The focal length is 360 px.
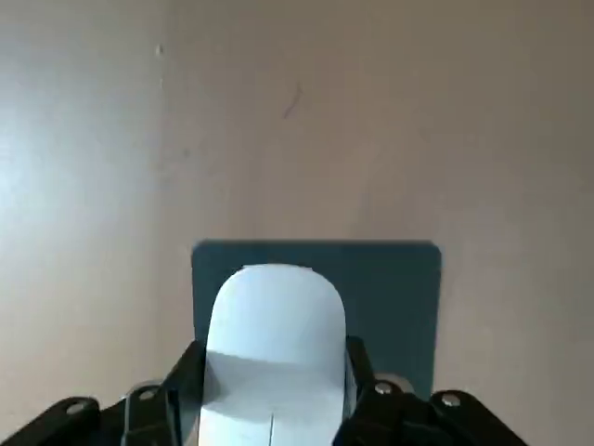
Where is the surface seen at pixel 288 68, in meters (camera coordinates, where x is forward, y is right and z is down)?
(0.214, -0.006, -0.093)

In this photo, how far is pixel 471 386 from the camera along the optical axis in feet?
0.794

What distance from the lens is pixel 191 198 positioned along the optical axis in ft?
0.745

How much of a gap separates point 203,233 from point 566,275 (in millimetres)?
235

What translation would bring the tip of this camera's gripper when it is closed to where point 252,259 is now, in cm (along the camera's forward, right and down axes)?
(7.7, -2.1, -3.2)

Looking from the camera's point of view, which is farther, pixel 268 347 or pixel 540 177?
pixel 540 177

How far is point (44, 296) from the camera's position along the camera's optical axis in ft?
0.783

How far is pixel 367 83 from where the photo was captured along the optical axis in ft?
0.704

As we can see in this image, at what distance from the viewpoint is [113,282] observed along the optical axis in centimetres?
23.6

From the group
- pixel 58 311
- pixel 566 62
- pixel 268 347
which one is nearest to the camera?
pixel 268 347

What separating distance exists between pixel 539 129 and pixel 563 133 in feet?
0.049

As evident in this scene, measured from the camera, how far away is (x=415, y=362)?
0.240m

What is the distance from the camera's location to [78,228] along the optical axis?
0.231 m

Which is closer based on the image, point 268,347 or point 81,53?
point 268,347

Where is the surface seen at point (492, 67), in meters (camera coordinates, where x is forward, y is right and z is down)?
(0.212, 0.115, -0.094)

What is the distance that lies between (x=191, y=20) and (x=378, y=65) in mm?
114

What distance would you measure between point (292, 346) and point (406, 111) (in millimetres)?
154

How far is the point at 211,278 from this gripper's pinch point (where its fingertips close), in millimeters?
95

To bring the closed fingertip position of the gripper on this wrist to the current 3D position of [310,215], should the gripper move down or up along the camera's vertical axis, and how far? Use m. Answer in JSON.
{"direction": "up", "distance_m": 0.061}

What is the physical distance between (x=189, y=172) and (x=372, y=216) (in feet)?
0.387

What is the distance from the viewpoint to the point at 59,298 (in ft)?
0.782

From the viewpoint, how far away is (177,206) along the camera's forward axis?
0.748 feet

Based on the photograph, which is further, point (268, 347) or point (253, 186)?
point (253, 186)

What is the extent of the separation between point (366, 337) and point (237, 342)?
0.402 ft

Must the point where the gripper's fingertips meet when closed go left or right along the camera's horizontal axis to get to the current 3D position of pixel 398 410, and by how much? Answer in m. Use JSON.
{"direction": "right", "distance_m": 0.035}

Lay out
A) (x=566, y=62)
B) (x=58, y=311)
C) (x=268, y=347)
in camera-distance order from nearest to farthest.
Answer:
(x=268, y=347)
(x=566, y=62)
(x=58, y=311)

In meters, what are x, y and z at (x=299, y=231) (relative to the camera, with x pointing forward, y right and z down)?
(0.229, 0.001, 0.005)
